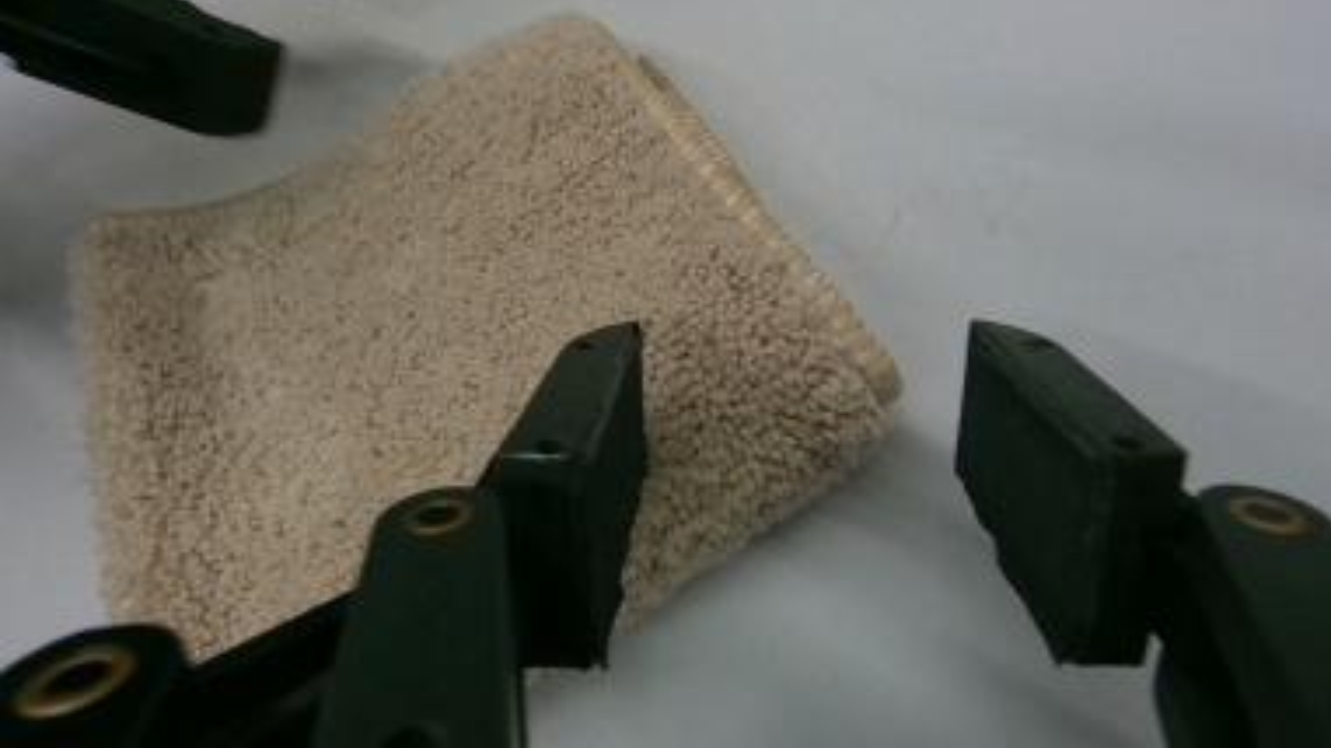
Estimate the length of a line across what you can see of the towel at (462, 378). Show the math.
True size ≈ 11.4 cm
Opposite edges: (102, 542), (783, 233)
Size in pixels = √((783 − 102)² + (542 − 233)²) = 748 px
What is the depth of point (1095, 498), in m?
0.068
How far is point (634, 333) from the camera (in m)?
0.093
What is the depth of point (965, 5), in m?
0.176
